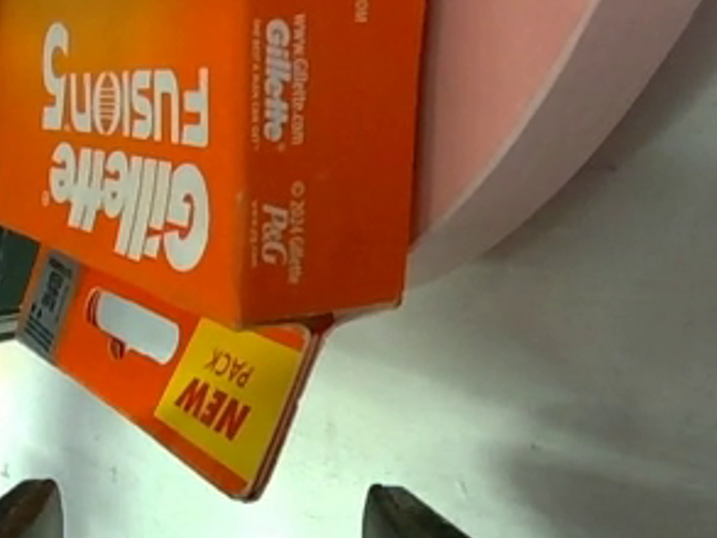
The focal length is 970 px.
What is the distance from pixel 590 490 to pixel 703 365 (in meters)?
0.03

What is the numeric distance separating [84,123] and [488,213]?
2.56 inches

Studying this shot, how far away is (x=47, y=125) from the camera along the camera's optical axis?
16.0 centimetres

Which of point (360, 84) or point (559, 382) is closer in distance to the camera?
point (360, 84)

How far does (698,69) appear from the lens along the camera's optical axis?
0.12 m

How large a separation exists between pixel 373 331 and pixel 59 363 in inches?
2.29

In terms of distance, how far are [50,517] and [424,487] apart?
0.228ft

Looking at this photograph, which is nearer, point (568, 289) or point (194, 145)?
point (194, 145)

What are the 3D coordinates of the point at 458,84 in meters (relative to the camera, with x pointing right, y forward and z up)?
(0.011, 0.115, 0.021)

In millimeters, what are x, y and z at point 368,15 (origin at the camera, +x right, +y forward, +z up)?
(1, 112, 28)

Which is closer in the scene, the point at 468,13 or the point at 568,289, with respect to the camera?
the point at 468,13

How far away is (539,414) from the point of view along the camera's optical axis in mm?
149

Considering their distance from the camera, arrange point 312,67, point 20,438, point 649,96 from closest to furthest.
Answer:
1. point 312,67
2. point 649,96
3. point 20,438

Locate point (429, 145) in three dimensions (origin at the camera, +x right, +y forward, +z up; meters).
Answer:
(0.008, 0.120, 0.015)

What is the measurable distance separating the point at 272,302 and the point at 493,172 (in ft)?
0.09

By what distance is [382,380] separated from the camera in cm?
18.0

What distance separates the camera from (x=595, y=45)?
0.10 metres

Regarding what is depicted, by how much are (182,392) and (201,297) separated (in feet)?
0.08

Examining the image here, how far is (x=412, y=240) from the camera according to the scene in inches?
4.84

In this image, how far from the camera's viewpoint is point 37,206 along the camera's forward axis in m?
0.17

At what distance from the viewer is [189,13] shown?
11.5 cm

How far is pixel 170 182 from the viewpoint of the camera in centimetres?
12.2

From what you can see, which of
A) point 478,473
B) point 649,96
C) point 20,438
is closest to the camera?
point 649,96
